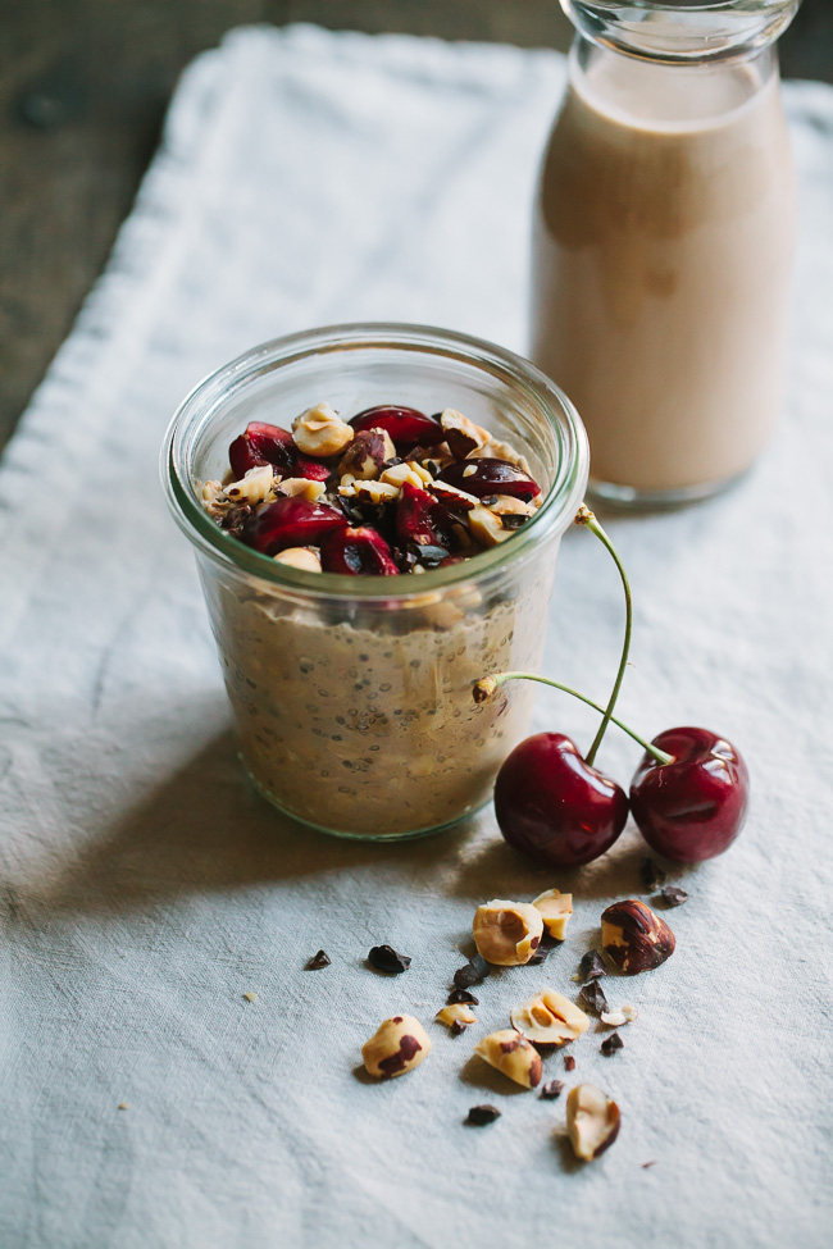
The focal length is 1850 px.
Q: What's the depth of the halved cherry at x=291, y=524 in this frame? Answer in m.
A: 0.345
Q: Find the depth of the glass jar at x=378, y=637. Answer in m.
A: 0.337
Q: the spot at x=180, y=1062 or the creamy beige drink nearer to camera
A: spot at x=180, y=1062
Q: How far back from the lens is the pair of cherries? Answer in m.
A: 0.362
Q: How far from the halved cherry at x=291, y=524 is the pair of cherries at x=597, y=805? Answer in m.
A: 0.082
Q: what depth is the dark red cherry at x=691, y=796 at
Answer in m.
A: 0.361
